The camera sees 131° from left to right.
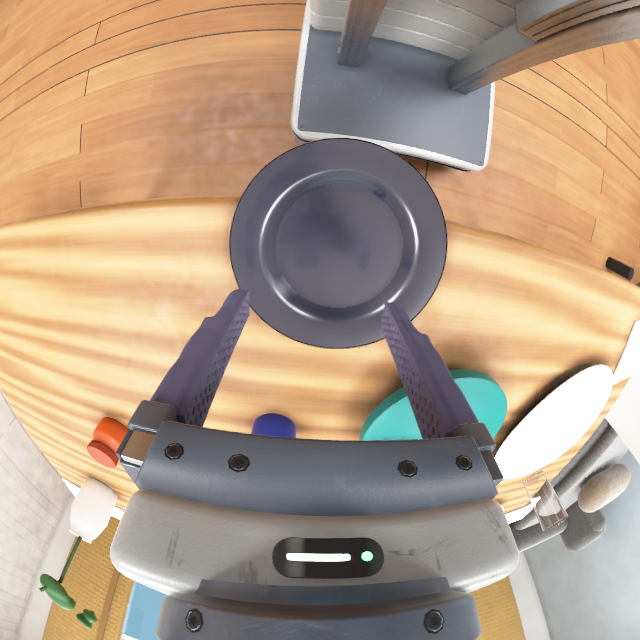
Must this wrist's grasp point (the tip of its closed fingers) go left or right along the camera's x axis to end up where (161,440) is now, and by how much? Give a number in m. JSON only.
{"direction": "left", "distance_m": 0.034}

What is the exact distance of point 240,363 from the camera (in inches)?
10.65

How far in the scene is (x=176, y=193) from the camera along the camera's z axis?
33.08 inches

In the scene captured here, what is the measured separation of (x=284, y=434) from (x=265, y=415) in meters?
0.033

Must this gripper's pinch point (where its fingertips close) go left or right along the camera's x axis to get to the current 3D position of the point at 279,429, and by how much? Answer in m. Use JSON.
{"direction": "left", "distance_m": 0.041}

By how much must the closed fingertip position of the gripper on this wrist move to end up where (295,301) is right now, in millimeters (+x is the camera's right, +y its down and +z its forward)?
(-18, -8, 61)

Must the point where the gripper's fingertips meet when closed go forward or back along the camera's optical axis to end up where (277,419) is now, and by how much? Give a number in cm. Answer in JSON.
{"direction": "forward", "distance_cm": 12.5}

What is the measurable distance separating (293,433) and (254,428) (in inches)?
1.72

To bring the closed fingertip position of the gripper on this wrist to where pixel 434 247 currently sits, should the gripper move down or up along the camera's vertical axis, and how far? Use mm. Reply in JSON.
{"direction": "up", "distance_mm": 50}

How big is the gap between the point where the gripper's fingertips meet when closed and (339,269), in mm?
66

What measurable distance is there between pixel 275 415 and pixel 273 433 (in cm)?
2.6

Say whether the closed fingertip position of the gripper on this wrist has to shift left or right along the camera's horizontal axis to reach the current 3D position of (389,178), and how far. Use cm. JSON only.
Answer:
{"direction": "right", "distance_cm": 5.2}

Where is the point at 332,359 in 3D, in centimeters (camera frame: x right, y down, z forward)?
(1.2, 3.8, 26.9)

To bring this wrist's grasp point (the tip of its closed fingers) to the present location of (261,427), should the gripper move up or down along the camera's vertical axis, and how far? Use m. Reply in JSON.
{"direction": "down", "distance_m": 0.123}

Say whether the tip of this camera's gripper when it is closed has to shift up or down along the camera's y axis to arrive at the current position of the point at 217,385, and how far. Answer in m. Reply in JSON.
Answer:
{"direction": "down", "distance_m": 0.034}

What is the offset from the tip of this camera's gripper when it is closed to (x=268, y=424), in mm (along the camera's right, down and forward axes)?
(-53, 120, 117)

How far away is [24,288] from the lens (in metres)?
0.221

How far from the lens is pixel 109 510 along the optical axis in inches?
16.38

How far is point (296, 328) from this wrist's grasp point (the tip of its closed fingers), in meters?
0.071

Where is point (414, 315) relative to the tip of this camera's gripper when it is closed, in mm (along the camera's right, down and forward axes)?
(82, 3, 62)
